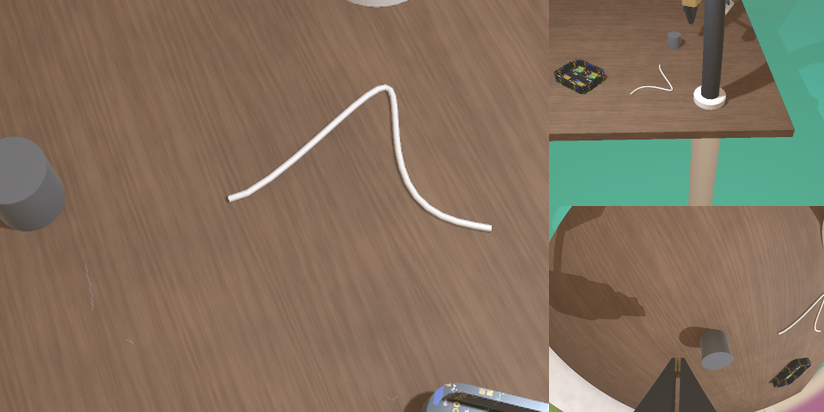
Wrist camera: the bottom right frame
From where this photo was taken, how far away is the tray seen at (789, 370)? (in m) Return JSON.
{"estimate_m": 0.252}

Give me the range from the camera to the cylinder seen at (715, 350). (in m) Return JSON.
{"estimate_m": 0.158}

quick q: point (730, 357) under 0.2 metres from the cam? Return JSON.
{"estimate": true}

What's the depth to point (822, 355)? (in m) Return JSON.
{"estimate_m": 0.264}

